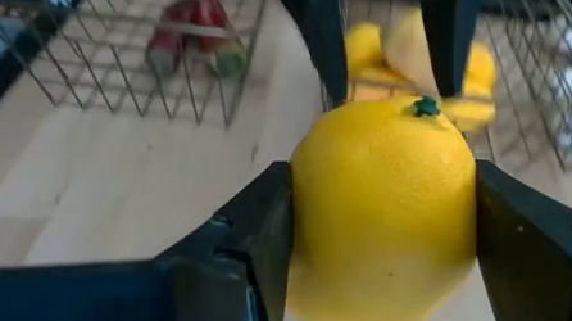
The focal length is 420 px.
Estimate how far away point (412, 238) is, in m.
0.087
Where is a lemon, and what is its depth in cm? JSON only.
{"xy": [382, 163], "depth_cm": 8.8}
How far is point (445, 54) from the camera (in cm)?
17.1
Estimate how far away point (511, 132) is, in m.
0.428
